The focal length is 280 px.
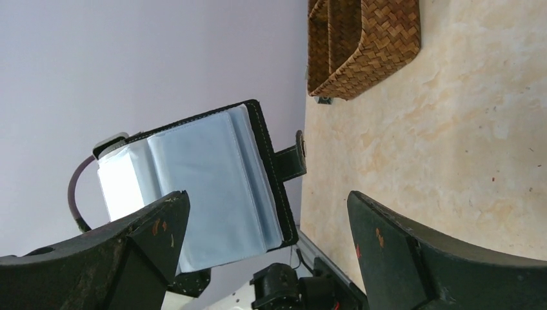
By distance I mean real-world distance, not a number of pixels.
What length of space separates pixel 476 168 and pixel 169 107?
0.685 m

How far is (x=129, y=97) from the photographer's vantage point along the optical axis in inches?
28.28

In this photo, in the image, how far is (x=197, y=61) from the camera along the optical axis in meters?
0.749

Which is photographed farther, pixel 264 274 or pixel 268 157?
pixel 264 274

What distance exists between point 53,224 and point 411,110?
0.844 meters

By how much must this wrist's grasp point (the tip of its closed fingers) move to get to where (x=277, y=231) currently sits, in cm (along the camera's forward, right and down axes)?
(3.7, 0.7, 2.9)

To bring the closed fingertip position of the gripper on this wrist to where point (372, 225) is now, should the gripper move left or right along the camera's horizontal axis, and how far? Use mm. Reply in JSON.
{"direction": "right", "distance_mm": 44}

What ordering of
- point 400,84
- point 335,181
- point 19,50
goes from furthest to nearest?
point 19,50 → point 335,181 → point 400,84

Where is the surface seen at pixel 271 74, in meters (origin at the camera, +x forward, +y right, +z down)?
(0.792, -0.007, -0.233)

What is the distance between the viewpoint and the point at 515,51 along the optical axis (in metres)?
0.226

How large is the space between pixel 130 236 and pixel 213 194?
101mm

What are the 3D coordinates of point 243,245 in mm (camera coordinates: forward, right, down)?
(185, -20, 58)

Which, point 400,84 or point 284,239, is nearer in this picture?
point 284,239

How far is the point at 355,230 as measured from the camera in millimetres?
136

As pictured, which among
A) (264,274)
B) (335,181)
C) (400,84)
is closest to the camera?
(400,84)

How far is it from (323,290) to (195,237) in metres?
0.393

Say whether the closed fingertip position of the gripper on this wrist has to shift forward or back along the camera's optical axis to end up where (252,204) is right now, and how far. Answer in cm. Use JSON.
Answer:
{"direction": "forward", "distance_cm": 3.7}

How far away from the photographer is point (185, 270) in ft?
0.615

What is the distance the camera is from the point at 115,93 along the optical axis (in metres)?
0.711

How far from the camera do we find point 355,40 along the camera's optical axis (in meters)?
0.419

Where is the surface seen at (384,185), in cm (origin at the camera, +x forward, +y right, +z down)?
(39.6, 15.7, 4.0)

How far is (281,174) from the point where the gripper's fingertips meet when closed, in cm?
4.9

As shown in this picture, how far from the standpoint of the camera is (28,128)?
26.59 inches

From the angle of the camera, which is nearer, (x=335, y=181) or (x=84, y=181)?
(x=335, y=181)

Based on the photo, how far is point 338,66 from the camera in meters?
0.408

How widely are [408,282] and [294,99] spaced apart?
75.4cm

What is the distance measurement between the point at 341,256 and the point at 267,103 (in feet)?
1.497
